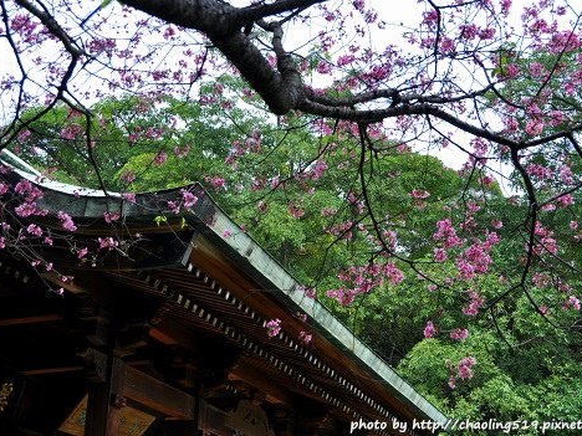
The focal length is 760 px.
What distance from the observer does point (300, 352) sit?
740 centimetres

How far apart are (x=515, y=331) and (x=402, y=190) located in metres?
4.26

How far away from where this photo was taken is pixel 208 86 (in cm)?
1760

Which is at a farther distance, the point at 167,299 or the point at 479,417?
the point at 479,417

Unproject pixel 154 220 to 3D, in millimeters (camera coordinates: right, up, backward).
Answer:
(-815, -15, -4566)

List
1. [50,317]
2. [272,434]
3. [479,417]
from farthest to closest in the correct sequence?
[479,417] > [272,434] > [50,317]

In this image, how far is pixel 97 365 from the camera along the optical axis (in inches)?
228

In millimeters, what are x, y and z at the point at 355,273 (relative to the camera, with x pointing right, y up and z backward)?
(608, -531, -7272)

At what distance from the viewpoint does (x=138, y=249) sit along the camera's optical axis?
15.6 feet

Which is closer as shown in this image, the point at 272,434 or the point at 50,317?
the point at 50,317

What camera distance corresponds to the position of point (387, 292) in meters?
18.6

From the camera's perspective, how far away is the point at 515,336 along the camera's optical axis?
1812cm

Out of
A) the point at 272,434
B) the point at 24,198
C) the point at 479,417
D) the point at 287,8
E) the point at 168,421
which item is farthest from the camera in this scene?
the point at 479,417

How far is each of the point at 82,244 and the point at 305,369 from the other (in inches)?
154

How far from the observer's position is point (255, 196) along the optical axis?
1722 cm

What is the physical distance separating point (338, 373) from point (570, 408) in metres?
10.2

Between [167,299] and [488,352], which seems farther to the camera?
[488,352]

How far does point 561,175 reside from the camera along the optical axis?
5880mm

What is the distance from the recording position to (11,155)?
225 inches

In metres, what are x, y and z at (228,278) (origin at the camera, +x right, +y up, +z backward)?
(-0.46, -0.45, -5.58)

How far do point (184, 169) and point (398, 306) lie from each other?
6.23m

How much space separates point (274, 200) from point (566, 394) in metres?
7.98

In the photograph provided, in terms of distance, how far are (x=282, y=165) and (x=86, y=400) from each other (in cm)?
1076
